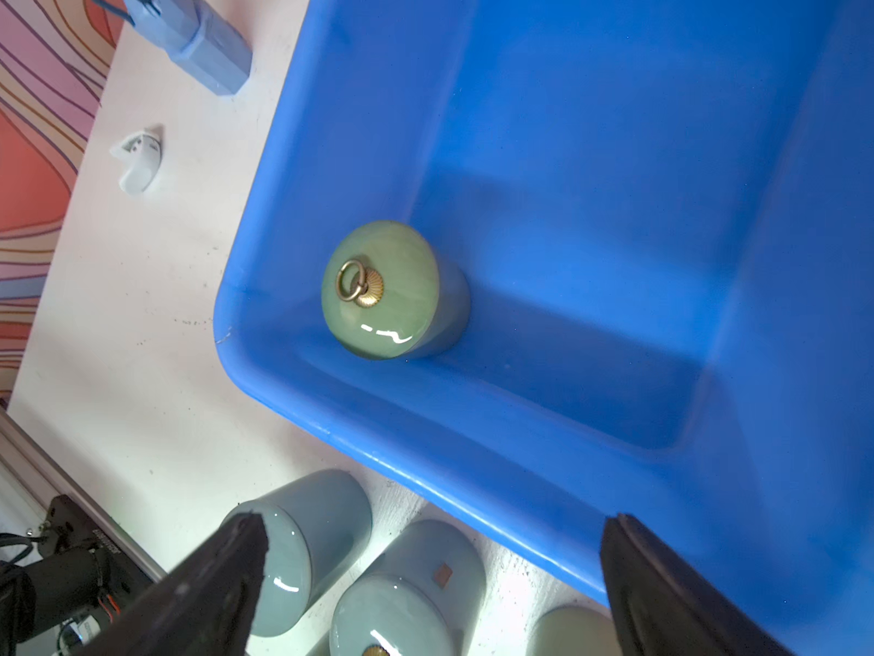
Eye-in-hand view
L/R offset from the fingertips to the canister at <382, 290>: 36mm left
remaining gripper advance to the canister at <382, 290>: 137mm
